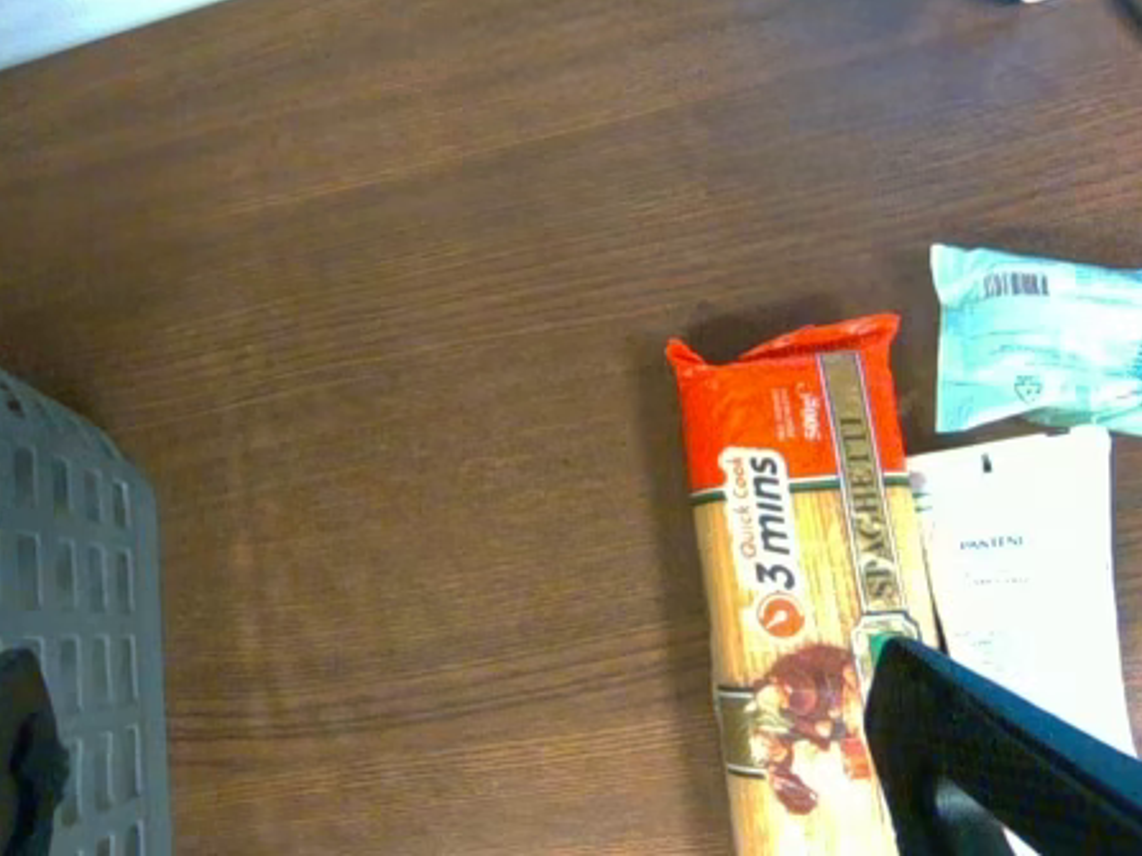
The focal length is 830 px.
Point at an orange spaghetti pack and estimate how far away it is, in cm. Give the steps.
Position in the image: (806, 514)
Endpoints: (709, 606), (925, 578)
Apparent size = sqrt((925 - 709)^2 + (606 - 578)^2) = 218 px
Real size: about 8.0 cm
Depth = focal length * real size / apparent size = 830 * 8.0 / 218 = 30.5 cm
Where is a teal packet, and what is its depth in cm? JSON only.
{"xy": [1130, 353], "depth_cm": 31.5}
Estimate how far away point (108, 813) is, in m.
0.313
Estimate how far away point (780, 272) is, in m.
0.383
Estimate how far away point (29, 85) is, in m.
0.507
